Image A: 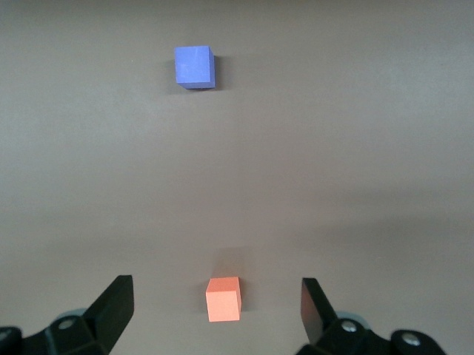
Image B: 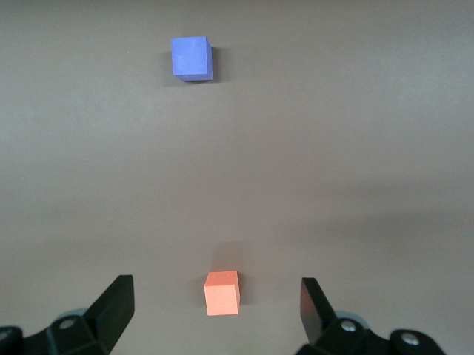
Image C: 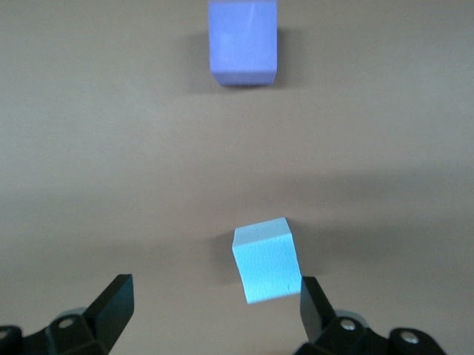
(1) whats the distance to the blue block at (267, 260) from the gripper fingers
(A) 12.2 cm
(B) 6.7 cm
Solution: (A) 12.2 cm
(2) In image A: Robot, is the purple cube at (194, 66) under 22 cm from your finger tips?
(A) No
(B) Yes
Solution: (A) No
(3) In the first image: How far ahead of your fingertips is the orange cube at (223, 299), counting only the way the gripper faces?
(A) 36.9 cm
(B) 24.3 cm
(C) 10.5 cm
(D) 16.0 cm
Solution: (A) 36.9 cm
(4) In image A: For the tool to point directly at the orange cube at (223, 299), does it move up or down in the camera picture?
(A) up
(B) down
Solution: (B) down
